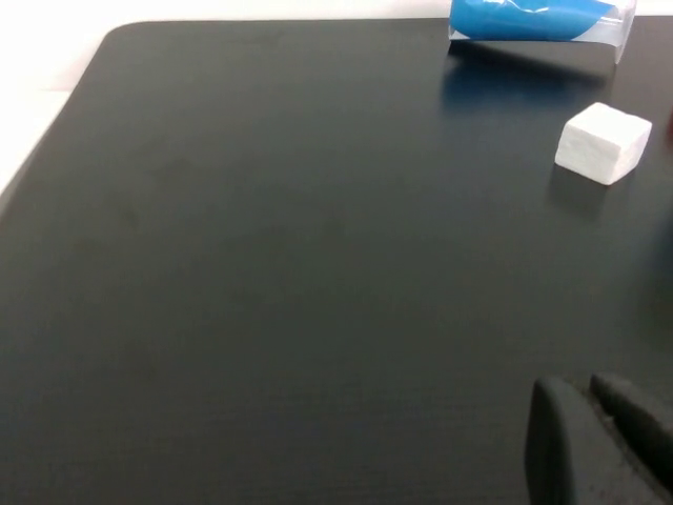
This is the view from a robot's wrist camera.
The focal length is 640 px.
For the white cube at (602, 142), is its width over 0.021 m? Yes.
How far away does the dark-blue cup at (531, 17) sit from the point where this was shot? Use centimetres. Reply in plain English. The estimated depth of the dark-blue cup at (531, 17) from the camera is 49.5 cm.
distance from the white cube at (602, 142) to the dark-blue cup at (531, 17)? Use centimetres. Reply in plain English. From the white cube at (602, 142) to the dark-blue cup at (531, 17) it is 18.2 cm.
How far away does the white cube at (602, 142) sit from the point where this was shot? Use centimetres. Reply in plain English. The distance from the camera to the white cube at (602, 142) is 35.8 cm.
